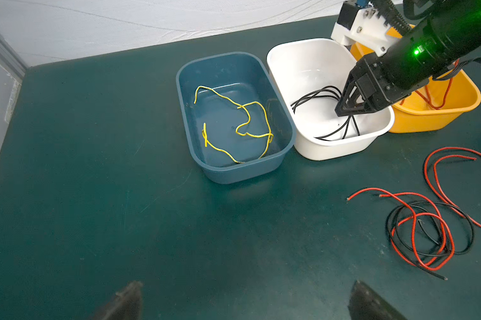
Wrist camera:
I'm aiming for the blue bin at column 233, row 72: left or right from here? Left
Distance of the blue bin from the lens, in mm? Approximately 445 mm
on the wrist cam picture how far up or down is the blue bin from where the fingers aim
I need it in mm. Up: 66 mm
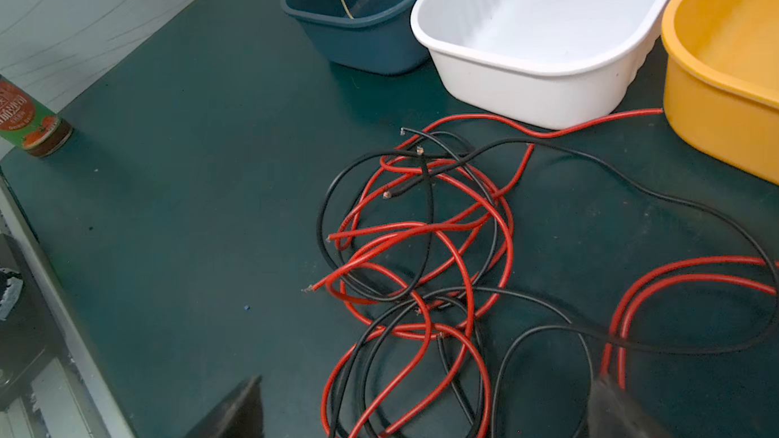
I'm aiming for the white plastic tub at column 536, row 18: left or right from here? Right
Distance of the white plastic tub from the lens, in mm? Approximately 341 mm
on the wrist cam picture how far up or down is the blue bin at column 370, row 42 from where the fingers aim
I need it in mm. Up: 42 mm
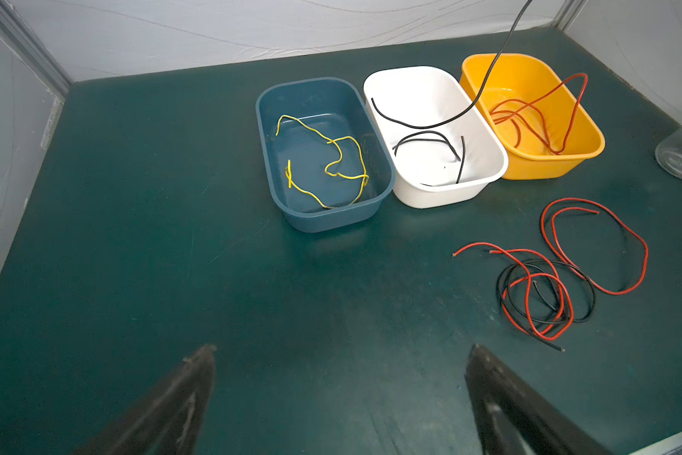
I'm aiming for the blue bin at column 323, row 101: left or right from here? Left
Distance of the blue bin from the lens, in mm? Approximately 459 mm
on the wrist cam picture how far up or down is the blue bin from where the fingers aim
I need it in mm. Up: 51 mm
